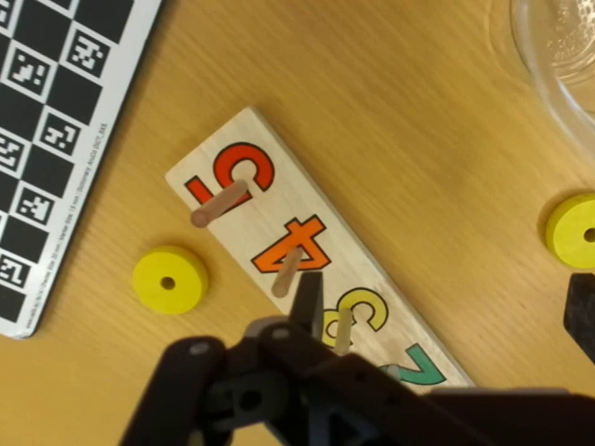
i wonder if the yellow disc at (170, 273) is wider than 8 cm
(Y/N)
N
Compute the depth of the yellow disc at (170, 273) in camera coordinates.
It's 23.0 cm away.
